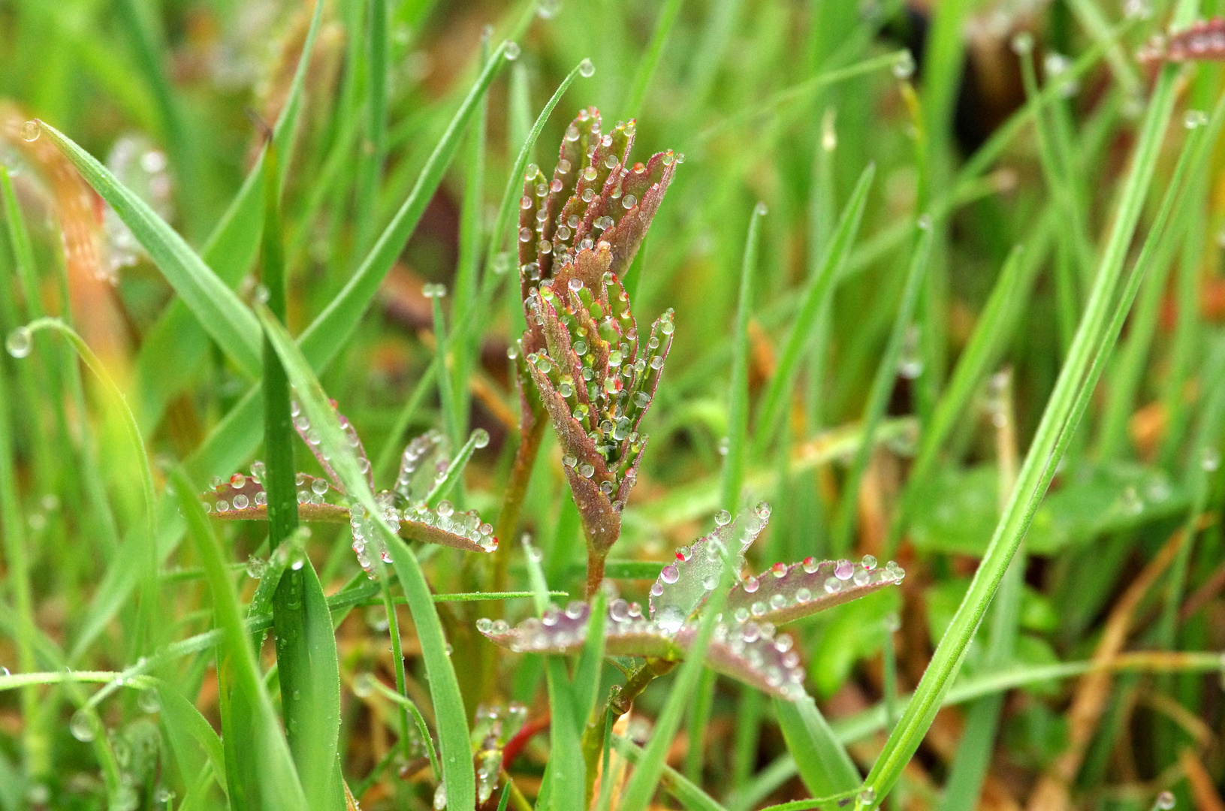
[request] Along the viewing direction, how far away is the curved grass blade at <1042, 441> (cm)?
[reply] That's 13.7 centimeters.
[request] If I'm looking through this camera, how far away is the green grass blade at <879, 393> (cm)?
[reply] 17.4 centimeters from the camera.
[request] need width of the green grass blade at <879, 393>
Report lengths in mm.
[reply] Around 2 millimeters, I'd say.
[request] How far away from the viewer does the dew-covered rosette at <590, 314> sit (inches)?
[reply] Somewhere near 4.6 inches.
